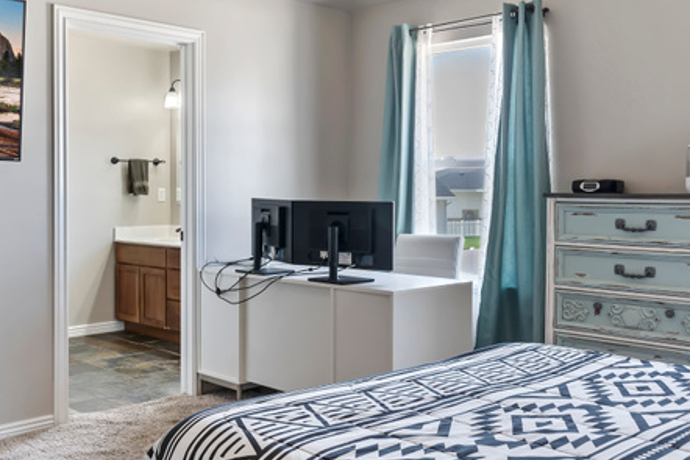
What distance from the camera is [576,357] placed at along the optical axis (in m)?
2.55

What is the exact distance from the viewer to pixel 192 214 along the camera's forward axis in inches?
185

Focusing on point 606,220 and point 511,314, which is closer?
point 606,220

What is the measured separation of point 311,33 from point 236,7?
2.21 ft

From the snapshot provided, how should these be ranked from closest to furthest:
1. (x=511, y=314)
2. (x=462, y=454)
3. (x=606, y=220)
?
(x=462, y=454)
(x=606, y=220)
(x=511, y=314)

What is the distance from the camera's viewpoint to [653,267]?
364cm

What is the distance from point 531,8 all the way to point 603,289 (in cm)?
172

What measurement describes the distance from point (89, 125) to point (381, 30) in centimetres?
257

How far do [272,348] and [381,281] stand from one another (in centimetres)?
74

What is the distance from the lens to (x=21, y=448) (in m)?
3.72

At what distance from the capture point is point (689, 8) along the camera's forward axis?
156 inches

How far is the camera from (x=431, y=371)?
237cm

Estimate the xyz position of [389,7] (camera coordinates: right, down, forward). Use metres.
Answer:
(0.31, -1.55, 5.36)

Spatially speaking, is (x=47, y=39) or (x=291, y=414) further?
(x=47, y=39)

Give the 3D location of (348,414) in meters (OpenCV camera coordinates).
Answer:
(0.01, 0.44, 1.90)

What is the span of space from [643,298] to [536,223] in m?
0.94

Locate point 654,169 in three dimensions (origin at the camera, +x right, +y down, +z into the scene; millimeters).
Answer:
(1638, -328, 4147)

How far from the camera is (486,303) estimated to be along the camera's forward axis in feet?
15.3

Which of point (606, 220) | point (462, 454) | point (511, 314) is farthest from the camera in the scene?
point (511, 314)

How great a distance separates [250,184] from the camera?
16.5ft

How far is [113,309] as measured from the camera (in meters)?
6.60

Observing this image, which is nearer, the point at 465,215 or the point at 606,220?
the point at 606,220

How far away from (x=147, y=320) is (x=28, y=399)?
224 centimetres
